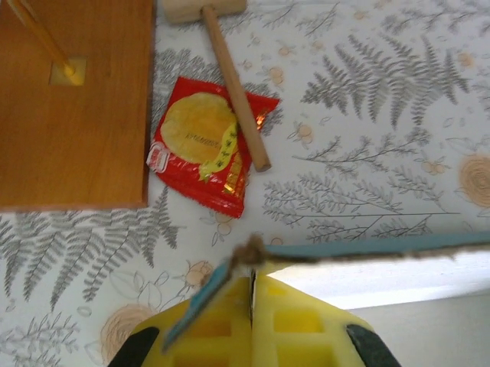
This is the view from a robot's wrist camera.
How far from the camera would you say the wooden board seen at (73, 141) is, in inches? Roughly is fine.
8 inches
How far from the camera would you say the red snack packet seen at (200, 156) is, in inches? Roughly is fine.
8 inches
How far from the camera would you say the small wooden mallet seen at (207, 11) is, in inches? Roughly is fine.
10 inches
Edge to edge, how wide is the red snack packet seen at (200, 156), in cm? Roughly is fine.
7 centimeters
